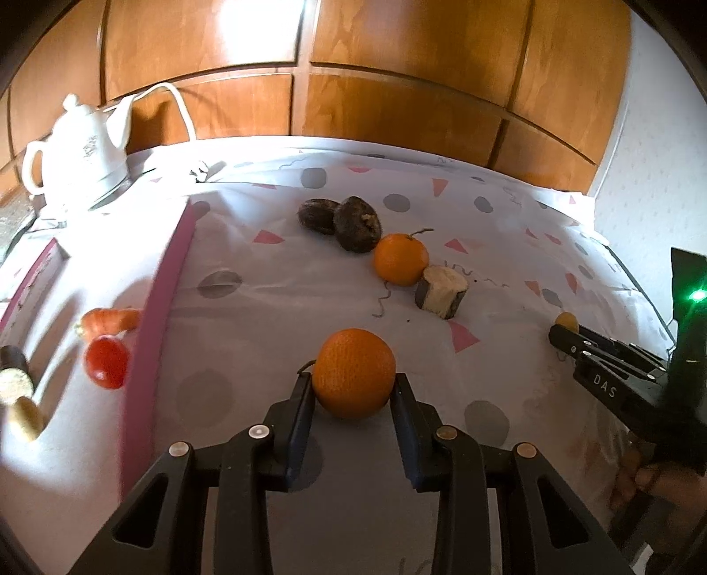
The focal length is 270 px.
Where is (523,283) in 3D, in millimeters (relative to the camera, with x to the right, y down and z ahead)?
(175, -25, 234)

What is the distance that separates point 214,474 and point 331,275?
0.150 m

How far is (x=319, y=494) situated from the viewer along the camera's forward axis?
3.70 inches

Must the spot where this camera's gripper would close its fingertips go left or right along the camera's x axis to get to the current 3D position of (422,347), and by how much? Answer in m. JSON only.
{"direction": "right", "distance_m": 0.044}

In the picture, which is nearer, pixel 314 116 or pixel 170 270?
pixel 170 270

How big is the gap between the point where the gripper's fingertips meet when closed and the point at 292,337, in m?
0.041

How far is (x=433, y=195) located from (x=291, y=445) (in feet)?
1.071

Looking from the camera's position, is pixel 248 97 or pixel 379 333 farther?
pixel 248 97

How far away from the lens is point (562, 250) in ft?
1.059

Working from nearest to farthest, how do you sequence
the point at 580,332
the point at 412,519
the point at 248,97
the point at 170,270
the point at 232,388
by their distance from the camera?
1. the point at 412,519
2. the point at 232,388
3. the point at 170,270
4. the point at 580,332
5. the point at 248,97

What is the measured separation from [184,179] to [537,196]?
649mm

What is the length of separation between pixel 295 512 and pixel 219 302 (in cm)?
12.7

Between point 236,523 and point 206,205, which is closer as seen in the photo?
point 236,523

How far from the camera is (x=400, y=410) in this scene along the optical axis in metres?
0.094

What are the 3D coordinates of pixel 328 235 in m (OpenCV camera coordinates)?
(-0.019, -0.061, 0.226)

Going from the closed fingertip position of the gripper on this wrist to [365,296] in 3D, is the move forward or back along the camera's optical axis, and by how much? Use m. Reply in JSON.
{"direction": "forward", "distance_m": 0.052}

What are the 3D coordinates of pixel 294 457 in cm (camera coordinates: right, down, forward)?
(-1.7, 4.6, 7.3)

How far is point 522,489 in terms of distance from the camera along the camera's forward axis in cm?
4.8

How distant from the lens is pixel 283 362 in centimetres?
13.7

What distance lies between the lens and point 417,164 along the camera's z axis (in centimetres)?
38.8

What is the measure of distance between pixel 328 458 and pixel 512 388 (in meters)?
0.120

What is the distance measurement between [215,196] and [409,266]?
20.6cm

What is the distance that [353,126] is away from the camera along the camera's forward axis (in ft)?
1.247

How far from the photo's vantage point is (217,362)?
129 mm

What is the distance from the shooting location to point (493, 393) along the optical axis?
0.141 m

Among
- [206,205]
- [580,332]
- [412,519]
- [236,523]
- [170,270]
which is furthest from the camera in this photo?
[206,205]

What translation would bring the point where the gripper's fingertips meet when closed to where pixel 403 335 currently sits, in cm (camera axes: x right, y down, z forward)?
(3.3, -1.8, 3.4)
